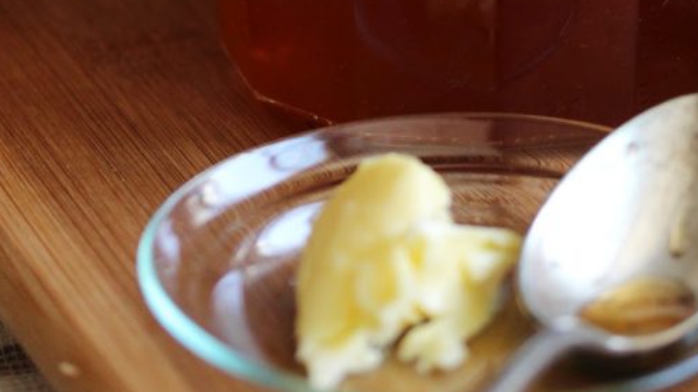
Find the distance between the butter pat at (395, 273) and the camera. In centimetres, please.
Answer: It's roughly 40.2 centimetres from the lens.
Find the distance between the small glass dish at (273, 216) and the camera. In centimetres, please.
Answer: It's roughly 42.8 centimetres from the lens.
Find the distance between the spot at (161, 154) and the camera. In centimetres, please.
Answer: It's roughly 46.3 centimetres from the lens.
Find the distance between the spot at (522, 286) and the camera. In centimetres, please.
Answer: It's roughly 40.7 centimetres from the lens.
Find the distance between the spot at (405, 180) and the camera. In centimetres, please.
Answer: It's roughly 40.8 centimetres from the lens.
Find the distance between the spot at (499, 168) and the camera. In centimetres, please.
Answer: It's roughly 43.9 centimetres from the lens.
